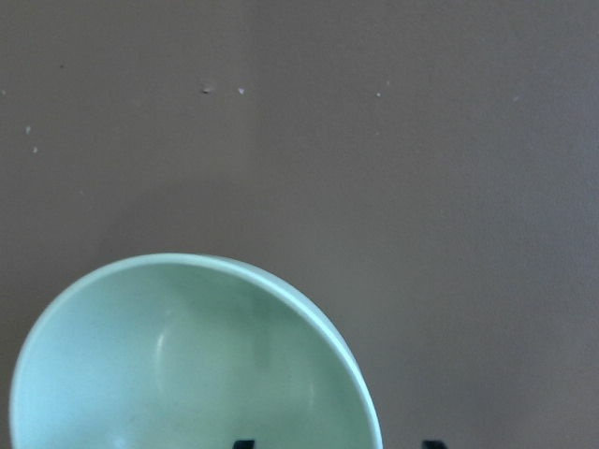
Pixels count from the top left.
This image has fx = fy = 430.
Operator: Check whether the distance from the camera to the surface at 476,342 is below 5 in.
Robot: no
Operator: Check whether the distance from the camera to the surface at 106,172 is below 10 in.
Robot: yes
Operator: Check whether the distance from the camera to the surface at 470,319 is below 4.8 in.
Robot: no
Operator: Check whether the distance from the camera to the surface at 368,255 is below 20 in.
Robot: yes
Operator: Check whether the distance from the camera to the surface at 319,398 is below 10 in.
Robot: yes
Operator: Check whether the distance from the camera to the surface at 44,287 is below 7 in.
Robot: no
